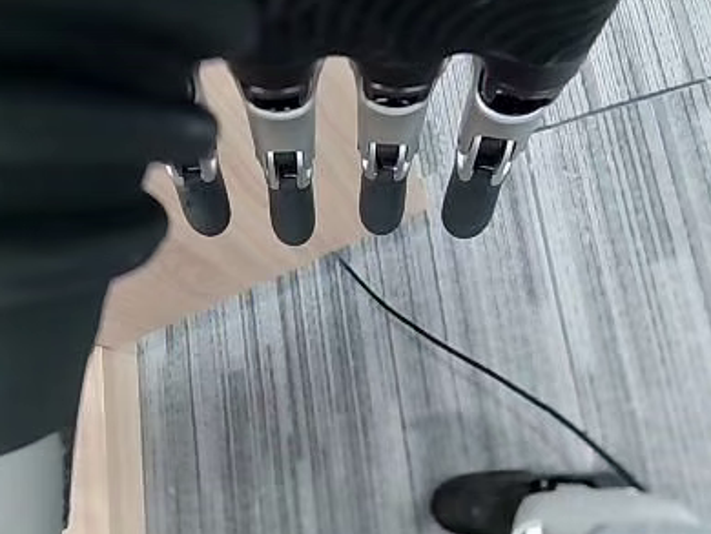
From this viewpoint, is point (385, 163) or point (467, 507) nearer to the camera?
point (385, 163)

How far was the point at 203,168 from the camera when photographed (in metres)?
0.119

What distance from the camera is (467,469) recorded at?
57.6cm

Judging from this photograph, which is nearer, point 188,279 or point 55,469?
point 55,469

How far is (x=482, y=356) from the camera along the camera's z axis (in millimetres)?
610

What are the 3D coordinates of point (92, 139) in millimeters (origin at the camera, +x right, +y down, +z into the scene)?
(-24, -12, 51)

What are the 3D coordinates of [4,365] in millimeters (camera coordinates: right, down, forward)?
(-33, 9, 49)

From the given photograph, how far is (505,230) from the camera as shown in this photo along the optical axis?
2.120 ft

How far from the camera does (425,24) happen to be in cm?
8.6

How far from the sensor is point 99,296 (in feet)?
0.198

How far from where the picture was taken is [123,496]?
2.047 ft

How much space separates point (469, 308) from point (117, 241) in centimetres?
59.1

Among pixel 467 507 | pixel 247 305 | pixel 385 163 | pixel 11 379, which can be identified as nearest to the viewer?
pixel 11 379

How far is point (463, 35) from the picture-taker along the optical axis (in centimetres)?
9.0

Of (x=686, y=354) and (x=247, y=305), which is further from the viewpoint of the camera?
(x=247, y=305)

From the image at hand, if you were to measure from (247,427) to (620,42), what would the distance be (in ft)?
1.879

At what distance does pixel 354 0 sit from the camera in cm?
7.9

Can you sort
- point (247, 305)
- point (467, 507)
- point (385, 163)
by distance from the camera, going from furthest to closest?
point (247, 305), point (467, 507), point (385, 163)

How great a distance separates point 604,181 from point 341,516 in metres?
0.435

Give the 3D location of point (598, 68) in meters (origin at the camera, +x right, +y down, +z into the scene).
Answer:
(0.247, -0.200, 0.679)

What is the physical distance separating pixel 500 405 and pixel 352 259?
229 mm

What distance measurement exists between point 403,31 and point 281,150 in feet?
0.230

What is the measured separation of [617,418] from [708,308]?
0.414 feet
